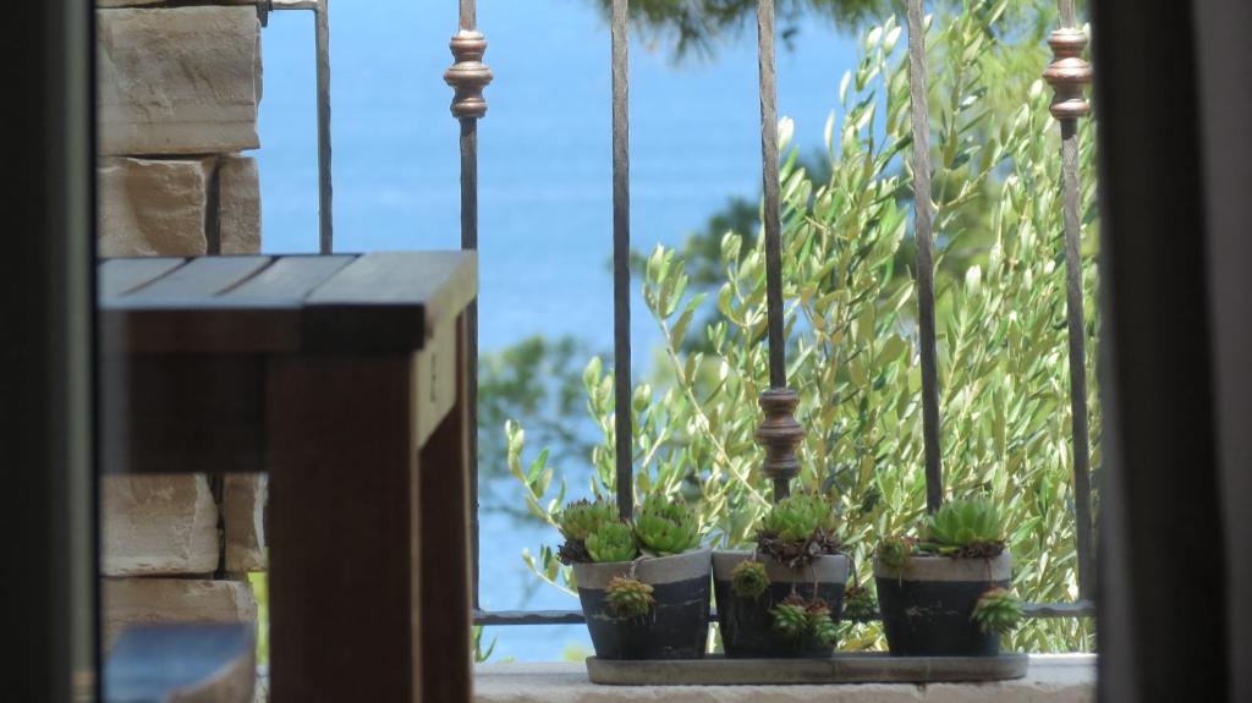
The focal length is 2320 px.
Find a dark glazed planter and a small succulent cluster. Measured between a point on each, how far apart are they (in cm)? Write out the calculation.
Dark glazed planter: pixel (666, 613), depth ≈ 181.6 cm
Small succulent cluster: pixel (625, 536), depth ≈ 181.7 cm
Gap in the image plane ≈ 6.9 cm
Depth gap = 181.7 - 181.6 = 0.1 cm
Straight-line distance = √(gap in the image plane² + depth gap²) = √(6.9² + 0.1²) = 6.9 cm
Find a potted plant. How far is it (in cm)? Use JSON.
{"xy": [784, 583], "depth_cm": 181.6}
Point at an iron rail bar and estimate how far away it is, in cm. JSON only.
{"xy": [714, 615], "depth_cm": 192.8}
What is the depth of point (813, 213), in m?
2.203
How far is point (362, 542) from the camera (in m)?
1.232
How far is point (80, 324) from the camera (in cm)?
118.1
